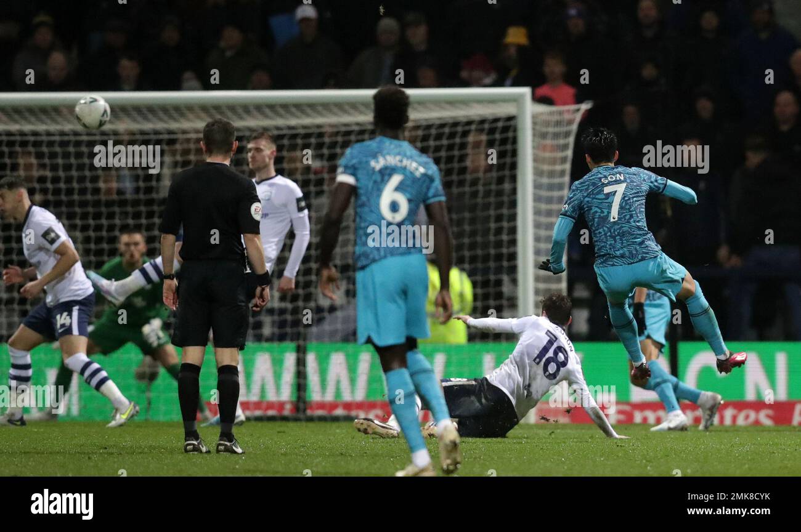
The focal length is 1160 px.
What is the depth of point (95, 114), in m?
9.828
